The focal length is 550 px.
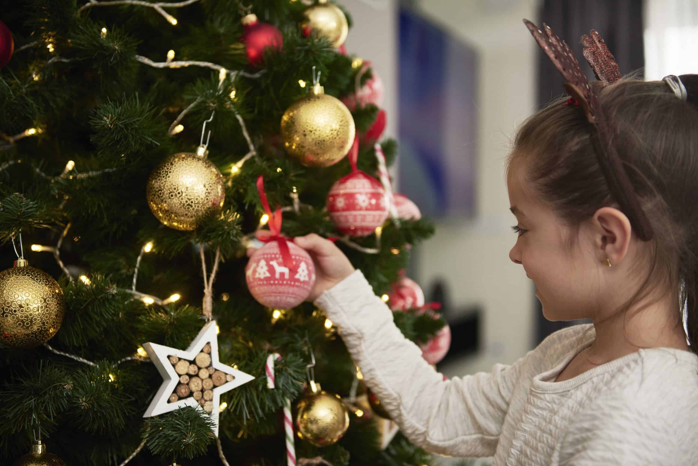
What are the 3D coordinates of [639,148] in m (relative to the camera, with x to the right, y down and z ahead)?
(0.30, -0.09, 0.58)

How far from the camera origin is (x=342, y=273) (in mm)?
792

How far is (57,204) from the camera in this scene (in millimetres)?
639

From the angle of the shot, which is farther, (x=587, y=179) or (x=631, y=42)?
(x=631, y=42)

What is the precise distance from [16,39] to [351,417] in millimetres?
716

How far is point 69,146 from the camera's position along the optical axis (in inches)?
29.0

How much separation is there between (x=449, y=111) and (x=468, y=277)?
86 cm

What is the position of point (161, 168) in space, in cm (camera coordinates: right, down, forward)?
(-21, -7, 61)

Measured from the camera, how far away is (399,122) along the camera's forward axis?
2266 millimetres

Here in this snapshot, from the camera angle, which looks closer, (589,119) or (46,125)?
(589,119)

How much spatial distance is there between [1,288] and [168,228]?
0.61ft

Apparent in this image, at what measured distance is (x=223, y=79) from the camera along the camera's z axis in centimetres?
66

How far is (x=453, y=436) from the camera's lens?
0.79 meters

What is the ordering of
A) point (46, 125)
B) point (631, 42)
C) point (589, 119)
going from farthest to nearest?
point (631, 42) → point (46, 125) → point (589, 119)

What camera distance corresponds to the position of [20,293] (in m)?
0.55

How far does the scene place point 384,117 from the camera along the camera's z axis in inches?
37.4

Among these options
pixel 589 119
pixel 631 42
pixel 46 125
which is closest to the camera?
pixel 589 119

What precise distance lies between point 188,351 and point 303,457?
0.29 meters

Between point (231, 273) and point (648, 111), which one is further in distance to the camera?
point (231, 273)

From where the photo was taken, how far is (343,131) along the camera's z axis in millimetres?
720

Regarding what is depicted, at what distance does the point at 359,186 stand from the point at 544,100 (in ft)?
6.61

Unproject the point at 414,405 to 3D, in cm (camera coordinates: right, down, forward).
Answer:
(10, 25, 80)

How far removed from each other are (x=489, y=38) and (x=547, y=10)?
434mm
